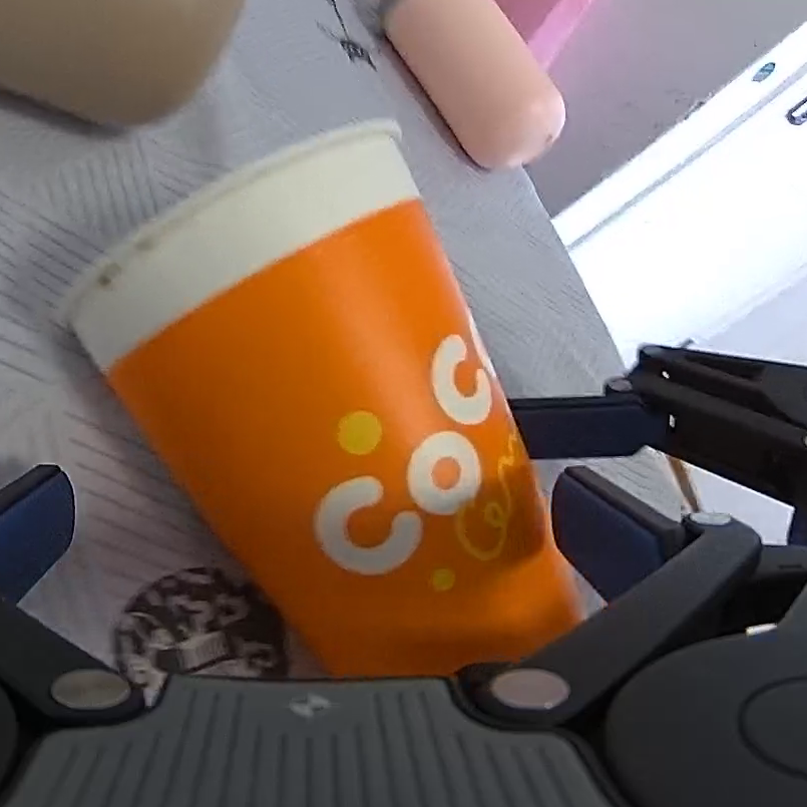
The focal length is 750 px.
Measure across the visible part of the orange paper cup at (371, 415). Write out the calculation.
Physical size ~ 6.7 cm
Endpoints: (186, 490), (490, 368)
Size in pixels = sqrt((490 - 186)**2 + (490 - 368)**2) = 328 px
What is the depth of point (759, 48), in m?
0.709
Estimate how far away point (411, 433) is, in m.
0.136
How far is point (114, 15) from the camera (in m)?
0.178
